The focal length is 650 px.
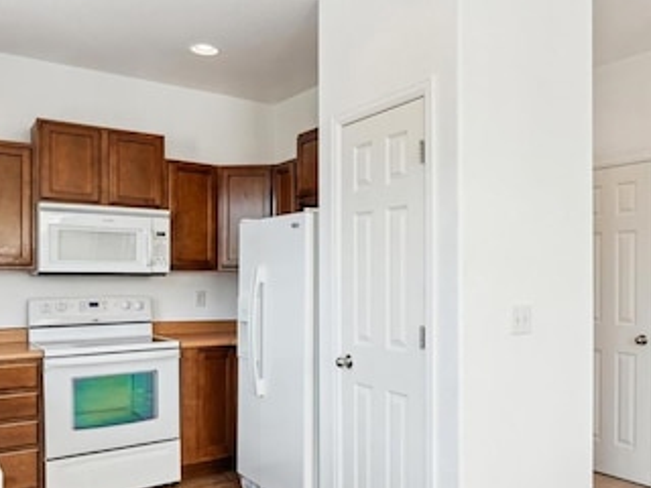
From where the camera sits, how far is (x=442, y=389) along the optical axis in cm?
237

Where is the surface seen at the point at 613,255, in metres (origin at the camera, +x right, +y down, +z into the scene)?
(1.82, 0.07, 3.91)

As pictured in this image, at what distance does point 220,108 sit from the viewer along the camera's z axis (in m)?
5.05

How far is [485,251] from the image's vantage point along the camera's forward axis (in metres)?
2.39

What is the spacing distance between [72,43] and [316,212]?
1.94 metres

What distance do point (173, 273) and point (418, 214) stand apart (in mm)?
2676

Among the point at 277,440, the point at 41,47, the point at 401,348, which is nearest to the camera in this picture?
the point at 401,348

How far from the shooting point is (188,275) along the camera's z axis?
484cm

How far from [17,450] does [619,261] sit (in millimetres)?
3641

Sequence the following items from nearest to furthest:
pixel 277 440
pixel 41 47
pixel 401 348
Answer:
pixel 401 348, pixel 277 440, pixel 41 47

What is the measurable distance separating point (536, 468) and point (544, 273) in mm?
799

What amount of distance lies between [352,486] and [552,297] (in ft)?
4.05

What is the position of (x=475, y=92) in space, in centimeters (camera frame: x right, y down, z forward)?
(56, -56, 239)

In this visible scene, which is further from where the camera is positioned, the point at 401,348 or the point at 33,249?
the point at 33,249

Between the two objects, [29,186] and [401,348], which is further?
[29,186]

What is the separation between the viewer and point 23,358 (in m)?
3.63

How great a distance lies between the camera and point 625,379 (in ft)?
12.4

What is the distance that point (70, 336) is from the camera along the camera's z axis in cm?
423

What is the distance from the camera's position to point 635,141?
3.80m

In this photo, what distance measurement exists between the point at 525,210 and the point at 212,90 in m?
3.06

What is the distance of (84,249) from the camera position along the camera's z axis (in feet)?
13.3

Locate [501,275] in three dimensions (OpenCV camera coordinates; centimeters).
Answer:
(68, 12, 244)

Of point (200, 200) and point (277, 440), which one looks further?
point (200, 200)
